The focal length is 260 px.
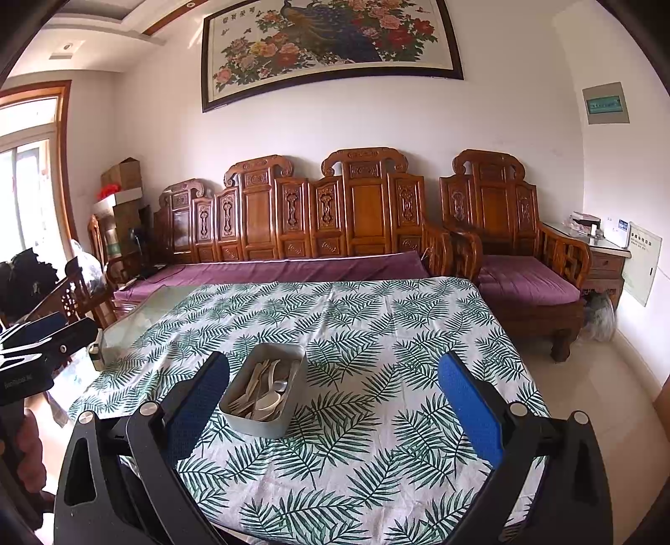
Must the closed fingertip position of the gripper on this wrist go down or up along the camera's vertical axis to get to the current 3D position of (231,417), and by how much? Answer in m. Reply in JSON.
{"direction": "down", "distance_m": 0.189}

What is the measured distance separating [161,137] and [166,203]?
1.965 feet

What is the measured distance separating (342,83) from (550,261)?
65.48 inches

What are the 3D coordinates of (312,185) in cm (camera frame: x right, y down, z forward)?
(-13.0, -60.4, 151.2)

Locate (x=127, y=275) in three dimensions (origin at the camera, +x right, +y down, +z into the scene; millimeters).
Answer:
(-1560, -56, 1494)

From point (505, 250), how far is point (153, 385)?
1.79 m

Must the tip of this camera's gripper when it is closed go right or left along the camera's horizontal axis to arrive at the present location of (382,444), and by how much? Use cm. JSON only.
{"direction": "right", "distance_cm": 7.8}

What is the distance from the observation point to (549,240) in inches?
44.19

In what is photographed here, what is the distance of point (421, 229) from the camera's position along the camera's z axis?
144.1 cm

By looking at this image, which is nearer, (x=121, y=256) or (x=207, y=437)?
(x=207, y=437)

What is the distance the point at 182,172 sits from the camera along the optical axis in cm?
164.4

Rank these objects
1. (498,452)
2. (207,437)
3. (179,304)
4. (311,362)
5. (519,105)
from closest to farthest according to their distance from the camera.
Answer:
(498,452)
(207,437)
(311,362)
(179,304)
(519,105)

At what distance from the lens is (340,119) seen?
1363 mm

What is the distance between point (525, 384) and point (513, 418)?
504 millimetres

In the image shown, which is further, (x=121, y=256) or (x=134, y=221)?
(x=134, y=221)

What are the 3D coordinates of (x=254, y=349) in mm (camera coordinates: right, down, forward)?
(-174, 147, 537)

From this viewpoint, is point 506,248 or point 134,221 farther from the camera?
point 134,221

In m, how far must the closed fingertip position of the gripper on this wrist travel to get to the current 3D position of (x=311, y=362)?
0.46

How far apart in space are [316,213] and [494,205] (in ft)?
3.66

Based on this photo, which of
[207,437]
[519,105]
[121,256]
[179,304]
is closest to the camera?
[207,437]

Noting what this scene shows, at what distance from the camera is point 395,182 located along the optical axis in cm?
141.2

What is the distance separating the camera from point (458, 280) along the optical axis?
0.86 metres

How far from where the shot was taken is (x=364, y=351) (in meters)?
0.58

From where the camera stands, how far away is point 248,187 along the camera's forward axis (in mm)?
1580

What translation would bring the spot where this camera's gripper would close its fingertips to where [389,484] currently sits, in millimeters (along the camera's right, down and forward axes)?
(79, 255, 155)

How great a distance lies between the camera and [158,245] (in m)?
1.81

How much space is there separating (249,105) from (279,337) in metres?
1.60
